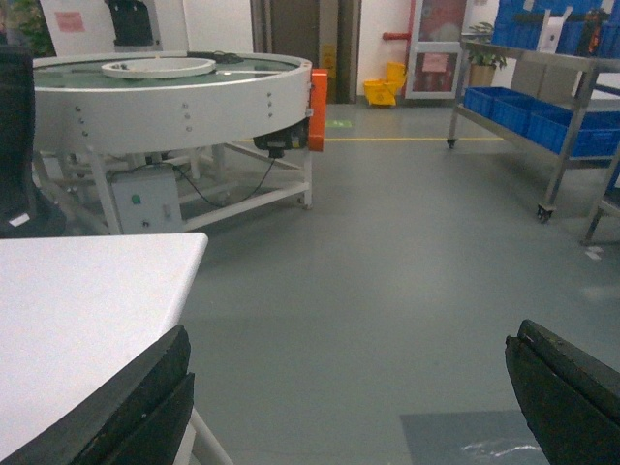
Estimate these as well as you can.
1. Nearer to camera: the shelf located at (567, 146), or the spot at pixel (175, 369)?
I'd say the spot at pixel (175, 369).
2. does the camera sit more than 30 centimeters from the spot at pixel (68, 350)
Yes.
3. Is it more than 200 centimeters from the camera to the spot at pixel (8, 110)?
No.
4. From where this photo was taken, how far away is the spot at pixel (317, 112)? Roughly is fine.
Depth: 211 centimeters.
